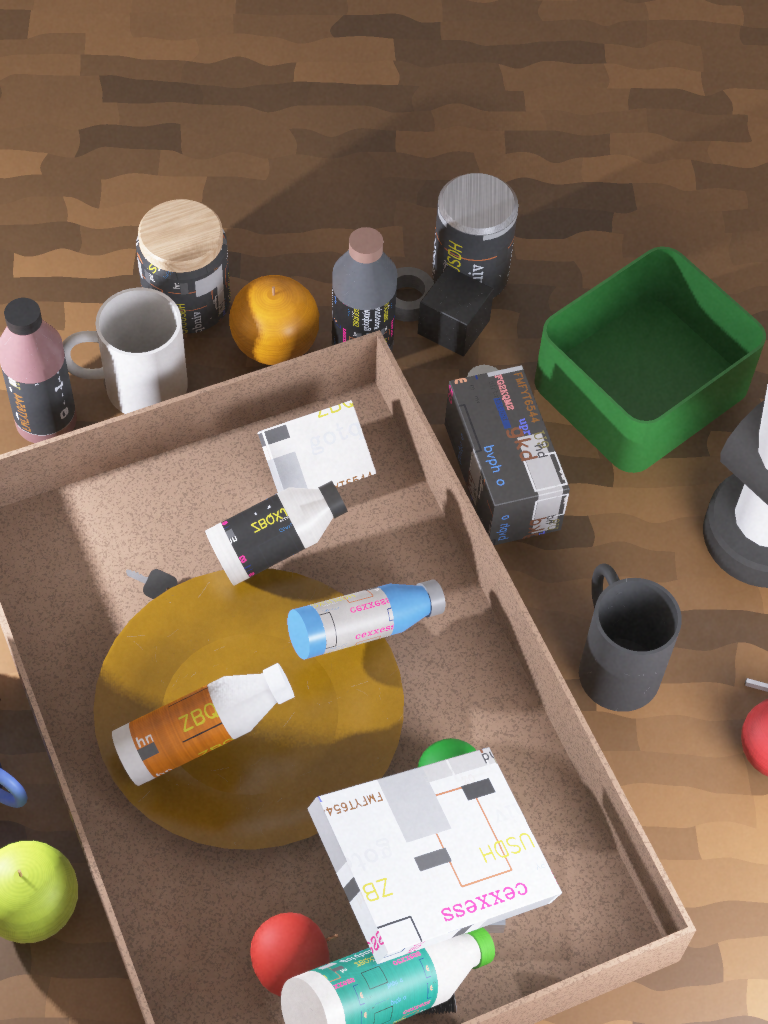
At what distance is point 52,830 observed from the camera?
1489 millimetres

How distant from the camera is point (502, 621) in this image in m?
1.59

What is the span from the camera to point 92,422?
1.69 metres

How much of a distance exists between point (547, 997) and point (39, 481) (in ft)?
2.07

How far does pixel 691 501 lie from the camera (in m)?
1.67

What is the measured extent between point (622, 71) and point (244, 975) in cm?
102.8

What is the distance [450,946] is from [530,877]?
8.1 centimetres

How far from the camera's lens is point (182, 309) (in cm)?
170.9

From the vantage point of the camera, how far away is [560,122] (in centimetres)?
190.0

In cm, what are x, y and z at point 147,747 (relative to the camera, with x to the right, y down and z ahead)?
(-18.6, 18.5, 145.4)

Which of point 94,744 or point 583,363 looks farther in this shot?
point 583,363

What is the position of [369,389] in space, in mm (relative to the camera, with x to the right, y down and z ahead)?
(-13, -114, 1718)

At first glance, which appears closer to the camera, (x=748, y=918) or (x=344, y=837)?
(x=344, y=837)

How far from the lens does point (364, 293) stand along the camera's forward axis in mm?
1639

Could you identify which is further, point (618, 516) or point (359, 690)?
point (618, 516)

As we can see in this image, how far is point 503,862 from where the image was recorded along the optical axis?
1401 millimetres

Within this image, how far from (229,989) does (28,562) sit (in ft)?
1.38
